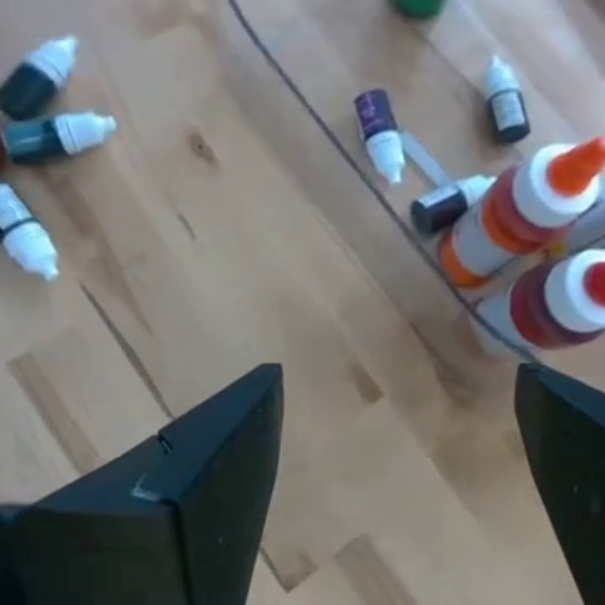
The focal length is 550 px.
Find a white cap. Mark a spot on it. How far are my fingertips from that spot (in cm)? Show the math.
Where the fingertips would meet: pixel (414, 395), depth ≈ 10.9 cm
White cap: pixel (84, 128), depth ≈ 25.4 cm
Forward = object depth − fingertip depth = 25.4 − 10.9 = 14.5 cm
Right of the fingertips ≈ -14.0 cm
Down from the fingertips ≈ -10.0 cm
Distance = √(forward² + right² + down²) = √(14.5² + (-14.0)² + (-10.0)²) = 22.5 cm
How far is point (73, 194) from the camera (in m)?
0.262
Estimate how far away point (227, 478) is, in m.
0.070
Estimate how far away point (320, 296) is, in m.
0.272
